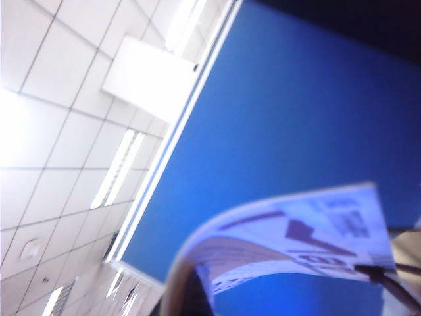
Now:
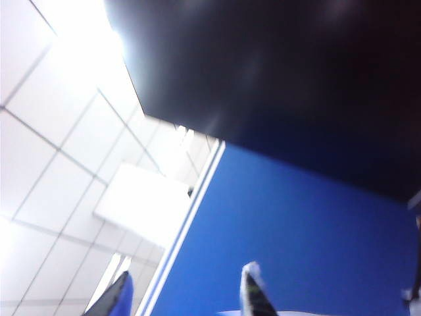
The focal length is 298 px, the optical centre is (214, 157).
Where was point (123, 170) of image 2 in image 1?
[128, 44]
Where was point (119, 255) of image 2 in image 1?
[132, 131]
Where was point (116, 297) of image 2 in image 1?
on the gripper
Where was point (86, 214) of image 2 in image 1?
[94, 90]
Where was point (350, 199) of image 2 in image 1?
[385, 77]
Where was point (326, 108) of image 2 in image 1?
out of view
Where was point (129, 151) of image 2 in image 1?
[133, 22]
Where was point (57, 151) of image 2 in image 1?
[53, 20]
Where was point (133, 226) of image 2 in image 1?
[143, 104]
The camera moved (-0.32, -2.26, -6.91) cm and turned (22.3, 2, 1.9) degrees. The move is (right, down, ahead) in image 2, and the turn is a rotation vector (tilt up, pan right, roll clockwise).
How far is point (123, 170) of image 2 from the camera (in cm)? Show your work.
Same point in image 1: (128, 44)
Lens distortion: small
With the camera's turn undone = (128, 44) rotated by (-22.3, -2, -1.9) degrees = (121, 167)
Disparity in y = 167 - 170 = -3 px, too small to triangulate
Depth ≈ 300.6 cm
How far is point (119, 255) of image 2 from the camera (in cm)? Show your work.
Same point in image 1: (132, 131)
Lens distortion: small
With the camera's turn undone = (132, 131) rotated by (-22.3, -2, -1.9) degrees = (118, 253)
Disparity in y = 253 - 255 = -2 px, too small to triangulate
Depth ≈ 341.5 cm
